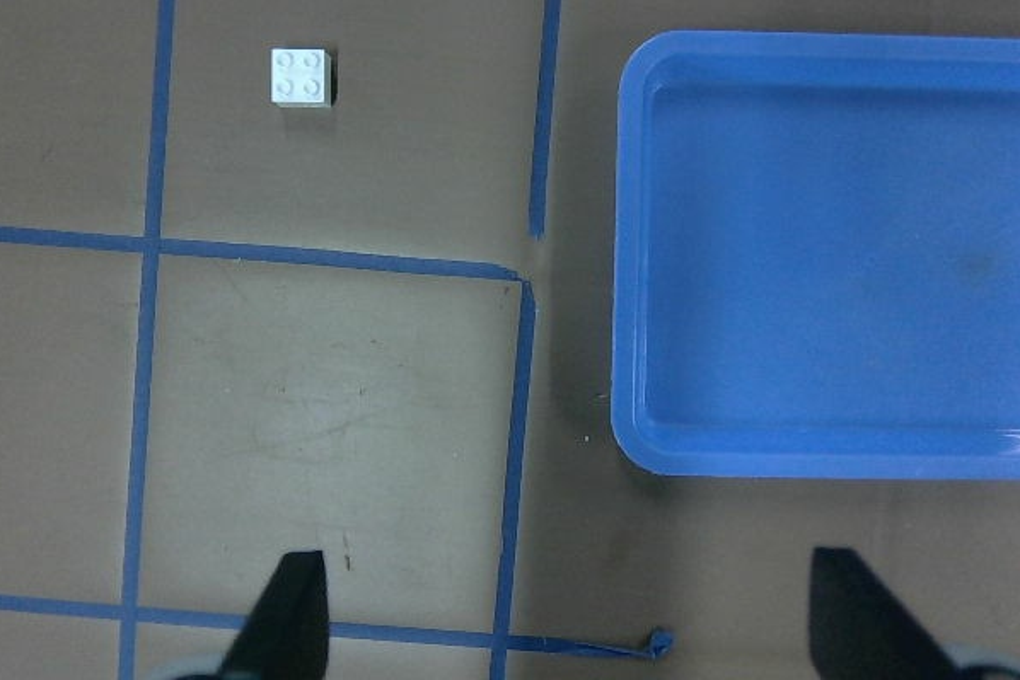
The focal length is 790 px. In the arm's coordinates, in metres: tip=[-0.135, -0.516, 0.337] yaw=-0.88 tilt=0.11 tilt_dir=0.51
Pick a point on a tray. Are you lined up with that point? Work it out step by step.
Tray: at (834, 309)
Where the gripper would land: (525, 362)
Gap right in the picture: about 0.199 m
Gap up in the picture: about 0.030 m
Picture right, in the arm's axes = (cos(yaw), sin(yaw)) = (cos(-0.88), sin(-0.88)) = (0.637, -0.771)
Picture up, in the arm's axes = (-sin(yaw), cos(yaw)) = (0.771, 0.637)
Move = gap right * picture right + gap up * picture up = 0.199 * (0.637, -0.771) + 0.030 * (0.771, 0.637) = (0.150, -0.134) m
New position = tip + move = (-0.135, -0.516) + (0.150, -0.134) = (0.015, -0.650) m
Length of the move = sqrt(0.150^2 + (-0.134)^2) = 0.201 m
Lined up (within 0.02 m)? 0.201 >= 0.02, so no
